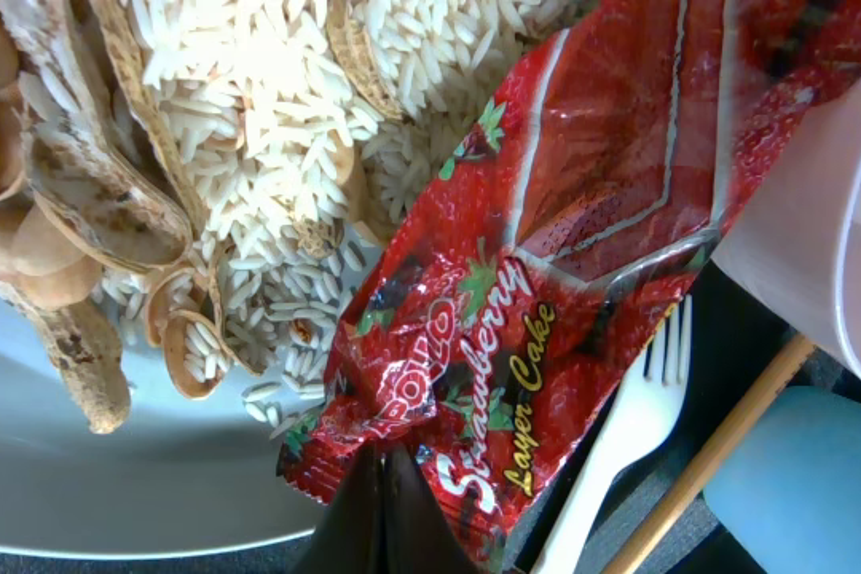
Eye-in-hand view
- If the chopstick @ (x=683, y=493) is the target, which direction of camera turn would worsen the aim, left or right?
- Left.
- Is the white cup @ (x=807, y=252) in the direction the gripper goes when it moves right in the camera image?
- Yes.
